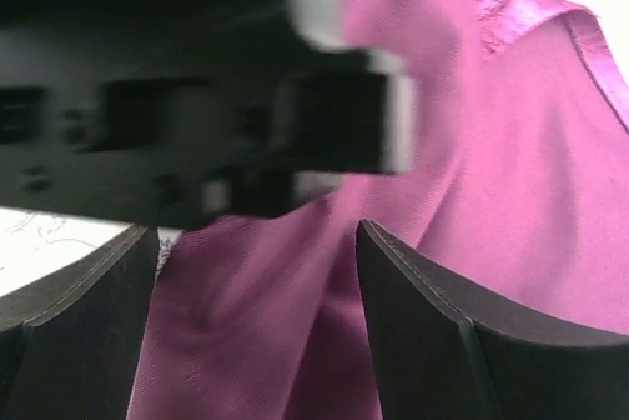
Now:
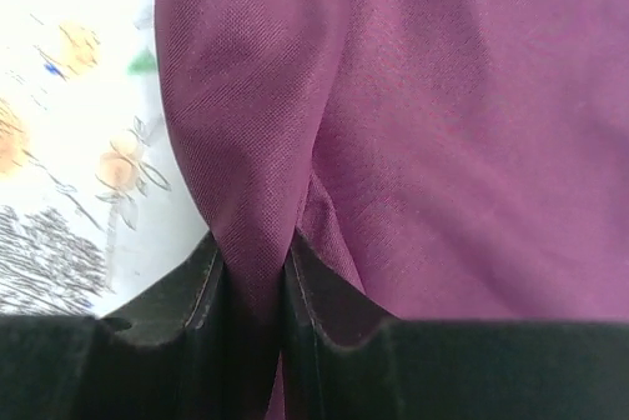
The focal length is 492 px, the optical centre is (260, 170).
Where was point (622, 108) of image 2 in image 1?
out of view
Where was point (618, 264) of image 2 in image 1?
out of view
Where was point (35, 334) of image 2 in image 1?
on the gripper
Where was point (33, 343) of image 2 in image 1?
on the gripper
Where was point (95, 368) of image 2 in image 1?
on the gripper
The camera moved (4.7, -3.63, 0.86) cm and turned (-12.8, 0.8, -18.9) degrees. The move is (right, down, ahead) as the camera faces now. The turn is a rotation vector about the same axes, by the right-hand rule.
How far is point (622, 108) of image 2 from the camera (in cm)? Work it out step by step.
Match in image 1: out of view, so can't triangulate
Depth ≈ 13.9 cm
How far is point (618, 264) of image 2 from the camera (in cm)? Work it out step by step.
Match in image 1: out of view, so can't triangulate
Depth ≈ 14.9 cm
